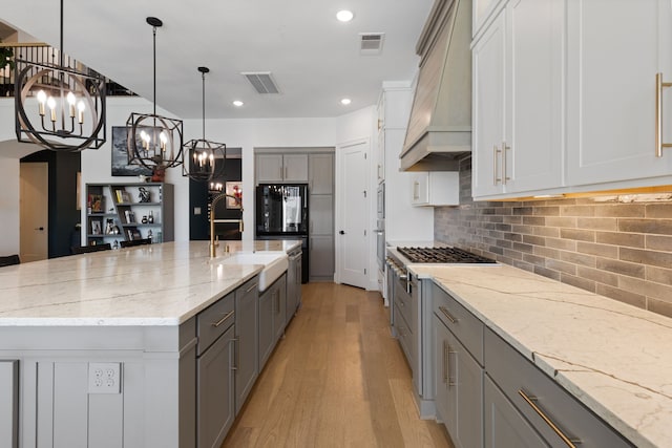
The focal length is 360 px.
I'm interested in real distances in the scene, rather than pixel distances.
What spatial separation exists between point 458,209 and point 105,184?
19.1ft

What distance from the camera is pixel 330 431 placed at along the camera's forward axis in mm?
2068

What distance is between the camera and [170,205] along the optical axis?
643cm

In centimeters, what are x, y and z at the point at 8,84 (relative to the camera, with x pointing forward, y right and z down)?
(638, -574, -245)

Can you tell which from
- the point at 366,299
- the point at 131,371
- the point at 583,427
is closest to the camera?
the point at 583,427

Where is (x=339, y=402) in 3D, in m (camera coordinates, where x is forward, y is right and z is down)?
(2.38, 0.02, 1.17)

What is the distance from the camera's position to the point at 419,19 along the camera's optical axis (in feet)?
10.6

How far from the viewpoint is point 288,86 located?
491cm

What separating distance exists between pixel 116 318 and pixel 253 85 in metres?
4.20

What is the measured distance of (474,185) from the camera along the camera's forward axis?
211 cm

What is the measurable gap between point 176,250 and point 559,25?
3287 mm

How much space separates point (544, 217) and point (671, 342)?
3.51 feet

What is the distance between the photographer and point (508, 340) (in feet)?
3.51

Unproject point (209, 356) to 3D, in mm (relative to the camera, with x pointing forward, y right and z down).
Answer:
(1569, -547, 572)

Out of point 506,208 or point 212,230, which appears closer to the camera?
point 506,208

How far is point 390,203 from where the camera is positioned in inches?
179

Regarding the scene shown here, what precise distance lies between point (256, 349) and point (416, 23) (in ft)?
10.1

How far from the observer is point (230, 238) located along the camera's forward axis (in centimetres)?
812

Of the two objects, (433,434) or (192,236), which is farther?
(192,236)

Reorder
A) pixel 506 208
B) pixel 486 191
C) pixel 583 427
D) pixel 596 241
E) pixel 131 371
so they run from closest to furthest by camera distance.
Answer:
pixel 583 427 < pixel 131 371 < pixel 596 241 < pixel 486 191 < pixel 506 208

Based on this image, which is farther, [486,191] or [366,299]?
[366,299]

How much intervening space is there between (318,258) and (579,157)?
5.52 meters

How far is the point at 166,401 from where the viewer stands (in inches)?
50.8
